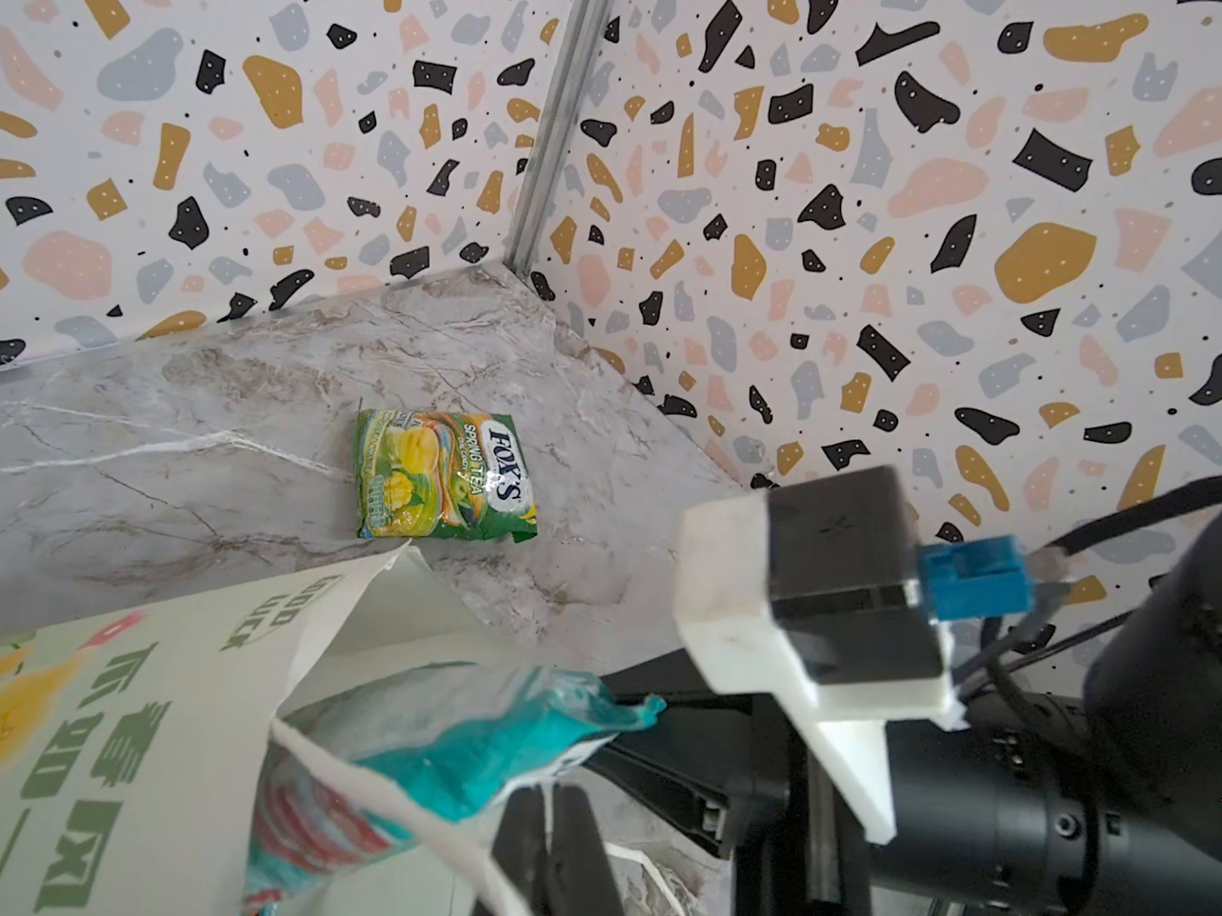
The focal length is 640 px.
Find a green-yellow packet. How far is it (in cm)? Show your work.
Location: (444, 475)
Opposite edges: (358, 473), (529, 476)
Apparent size = sqrt((529 - 358)^2 + (476 - 473)^2) = 171 px
Real size ≈ 13.9 cm
Depth = focal length * real size / apparent size = 640 * 13.9 / 171 = 52.0 cm
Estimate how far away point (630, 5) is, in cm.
66.6
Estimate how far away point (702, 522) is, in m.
0.139
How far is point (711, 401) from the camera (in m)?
0.761
